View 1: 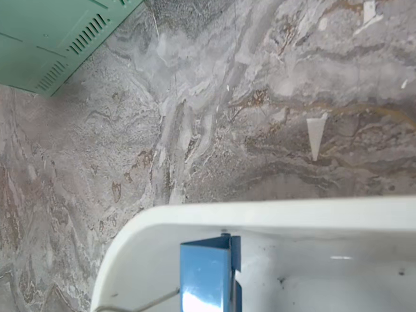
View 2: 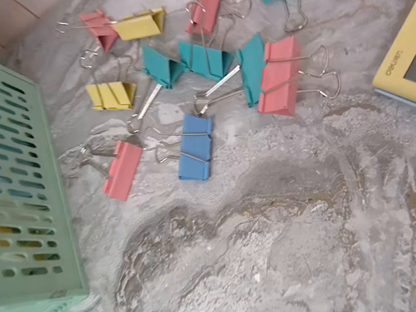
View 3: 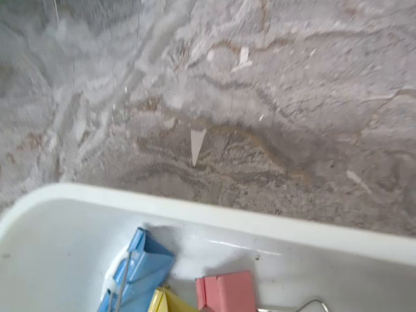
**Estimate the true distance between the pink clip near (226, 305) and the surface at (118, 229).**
About 7.3 centimetres, straight-line.

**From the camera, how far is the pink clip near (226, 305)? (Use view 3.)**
Close to 13.9 centimetres.

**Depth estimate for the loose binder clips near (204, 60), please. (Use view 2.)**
Estimated at 29.6 centimetres.

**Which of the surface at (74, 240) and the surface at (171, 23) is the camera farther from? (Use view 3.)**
That's the surface at (171, 23).

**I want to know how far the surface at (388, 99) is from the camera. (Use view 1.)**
About 11.9 centimetres.

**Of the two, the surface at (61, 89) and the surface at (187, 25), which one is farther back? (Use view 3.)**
The surface at (61, 89) is the more distant one.

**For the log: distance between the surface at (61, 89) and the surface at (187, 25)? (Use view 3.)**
I get 10.1 centimetres.

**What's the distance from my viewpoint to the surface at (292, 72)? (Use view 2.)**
Approximately 23.3 centimetres.

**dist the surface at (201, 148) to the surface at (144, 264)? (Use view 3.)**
It's about 6.2 centimetres.

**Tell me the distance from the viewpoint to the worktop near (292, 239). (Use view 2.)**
I'd say 23.1 centimetres.

